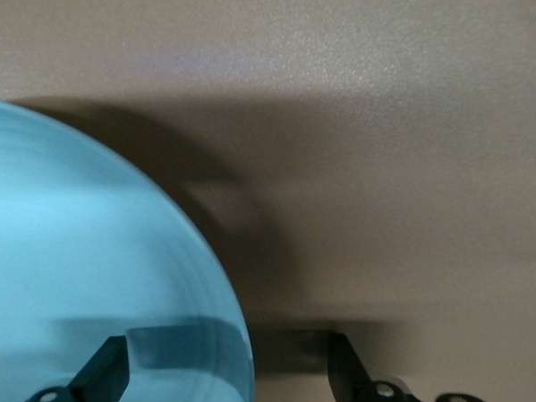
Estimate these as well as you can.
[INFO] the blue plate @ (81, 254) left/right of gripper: left
